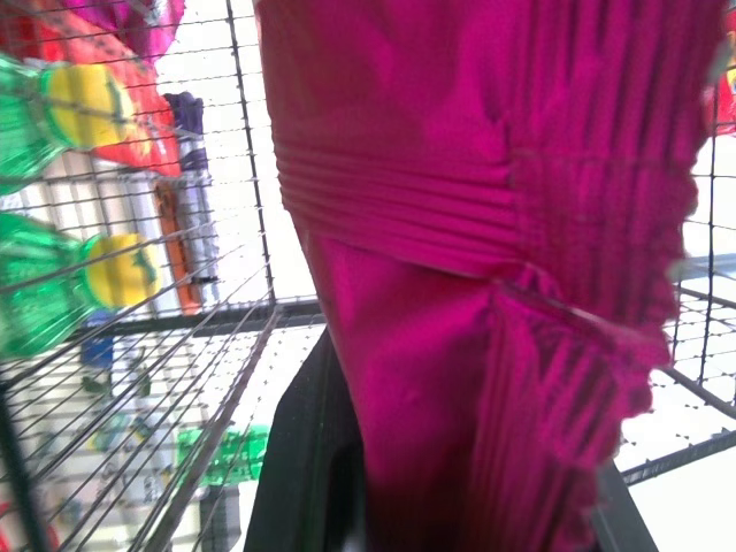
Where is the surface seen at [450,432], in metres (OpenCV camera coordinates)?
(0.012, 0.022, 0.062)

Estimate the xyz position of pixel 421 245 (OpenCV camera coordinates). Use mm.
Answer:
(8, -4, 62)

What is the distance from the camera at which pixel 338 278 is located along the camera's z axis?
66 millimetres

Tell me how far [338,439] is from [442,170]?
0.130 ft

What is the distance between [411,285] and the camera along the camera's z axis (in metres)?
0.063

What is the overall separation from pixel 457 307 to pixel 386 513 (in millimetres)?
32

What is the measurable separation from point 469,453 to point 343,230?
3.6 cm

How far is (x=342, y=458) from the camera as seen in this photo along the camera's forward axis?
2.48 inches

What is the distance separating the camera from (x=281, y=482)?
0.200ft

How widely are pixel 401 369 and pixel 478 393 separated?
0.036 feet

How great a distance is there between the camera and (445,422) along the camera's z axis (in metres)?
0.062

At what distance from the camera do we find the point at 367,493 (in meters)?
0.065

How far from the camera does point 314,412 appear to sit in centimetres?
6.7

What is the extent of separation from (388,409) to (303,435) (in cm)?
1.3

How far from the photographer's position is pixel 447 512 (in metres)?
0.065

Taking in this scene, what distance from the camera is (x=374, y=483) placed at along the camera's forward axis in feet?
0.211

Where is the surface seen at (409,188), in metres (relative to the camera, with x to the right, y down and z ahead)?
(0.006, -0.012, 0.061)
